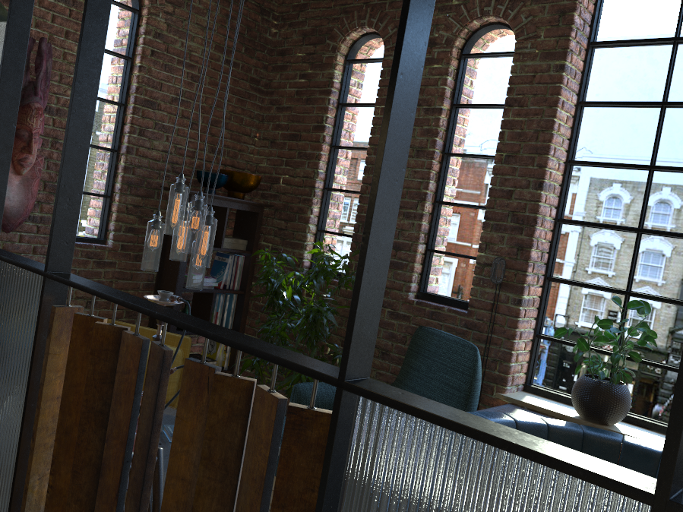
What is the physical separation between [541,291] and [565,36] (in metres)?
1.43

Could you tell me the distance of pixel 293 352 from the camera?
896mm

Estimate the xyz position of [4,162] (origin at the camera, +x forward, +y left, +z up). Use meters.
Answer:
(1.45, 0.76, 0.21)

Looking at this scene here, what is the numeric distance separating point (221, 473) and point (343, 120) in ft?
13.6

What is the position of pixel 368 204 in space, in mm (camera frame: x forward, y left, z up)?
(784, -31, 60)

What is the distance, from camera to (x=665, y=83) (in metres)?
3.73

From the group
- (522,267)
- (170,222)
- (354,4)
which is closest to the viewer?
(170,222)

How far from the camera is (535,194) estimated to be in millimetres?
3816

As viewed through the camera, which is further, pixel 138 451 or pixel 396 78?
pixel 138 451

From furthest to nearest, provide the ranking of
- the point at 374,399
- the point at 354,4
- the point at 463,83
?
the point at 354,4, the point at 463,83, the point at 374,399

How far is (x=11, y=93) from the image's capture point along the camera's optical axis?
4.73 ft

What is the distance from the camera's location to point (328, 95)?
15.7ft

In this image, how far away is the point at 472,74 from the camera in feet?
14.0

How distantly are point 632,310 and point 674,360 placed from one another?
1.05 ft

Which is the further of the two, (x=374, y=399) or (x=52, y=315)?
(x=52, y=315)

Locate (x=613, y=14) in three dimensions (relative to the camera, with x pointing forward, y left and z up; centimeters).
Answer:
(392, -153, 137)

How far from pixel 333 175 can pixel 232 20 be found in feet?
4.48

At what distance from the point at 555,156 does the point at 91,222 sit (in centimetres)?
292

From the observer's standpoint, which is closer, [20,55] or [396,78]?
[396,78]

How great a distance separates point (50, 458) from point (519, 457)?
3.03 ft

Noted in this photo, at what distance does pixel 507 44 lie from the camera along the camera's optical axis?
4137 mm

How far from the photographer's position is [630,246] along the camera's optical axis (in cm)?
378

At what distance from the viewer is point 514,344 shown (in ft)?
12.6
